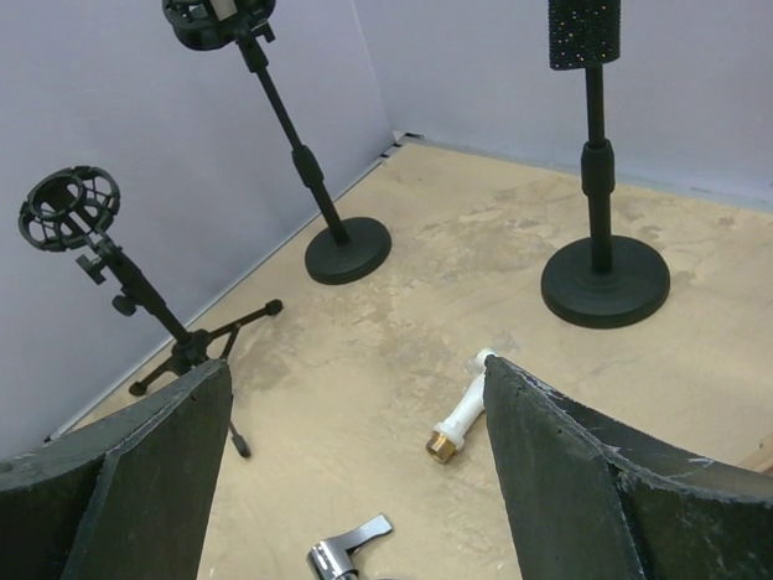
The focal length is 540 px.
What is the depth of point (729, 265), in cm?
47.0
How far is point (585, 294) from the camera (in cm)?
48.2
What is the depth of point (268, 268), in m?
0.704
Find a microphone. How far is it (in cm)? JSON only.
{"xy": [593, 50], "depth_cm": 30.1}
